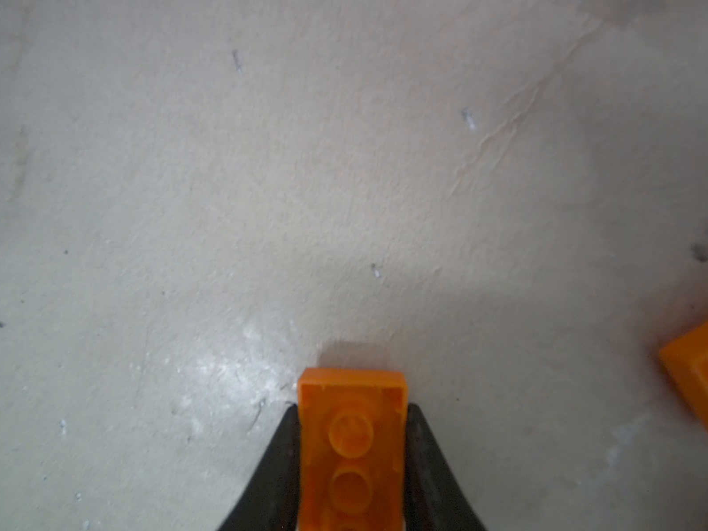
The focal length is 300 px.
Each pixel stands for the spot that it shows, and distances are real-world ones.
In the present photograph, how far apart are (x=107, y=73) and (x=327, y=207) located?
9.1cm

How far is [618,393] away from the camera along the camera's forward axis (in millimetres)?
96

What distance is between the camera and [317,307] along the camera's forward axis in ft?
0.336

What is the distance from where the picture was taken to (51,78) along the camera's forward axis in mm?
106

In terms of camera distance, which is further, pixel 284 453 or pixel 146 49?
pixel 146 49

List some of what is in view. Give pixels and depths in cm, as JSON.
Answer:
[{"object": "small orange lego", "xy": [350, 440], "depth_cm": 8.0}]

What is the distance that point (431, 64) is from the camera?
0.314 feet

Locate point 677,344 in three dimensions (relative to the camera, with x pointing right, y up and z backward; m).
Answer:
(0.093, -0.021, -0.087)

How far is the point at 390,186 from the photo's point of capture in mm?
98

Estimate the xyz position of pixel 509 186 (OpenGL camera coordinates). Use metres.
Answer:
(0.050, 0.023, -0.096)

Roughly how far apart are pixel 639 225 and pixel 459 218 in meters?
0.054

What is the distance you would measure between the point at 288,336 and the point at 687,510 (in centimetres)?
13.8

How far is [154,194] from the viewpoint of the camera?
10.4 centimetres

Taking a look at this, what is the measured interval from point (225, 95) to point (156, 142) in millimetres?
29

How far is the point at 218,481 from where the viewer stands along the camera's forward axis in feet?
0.356

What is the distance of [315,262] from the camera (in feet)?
0.333

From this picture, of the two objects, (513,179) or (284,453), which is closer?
(284,453)
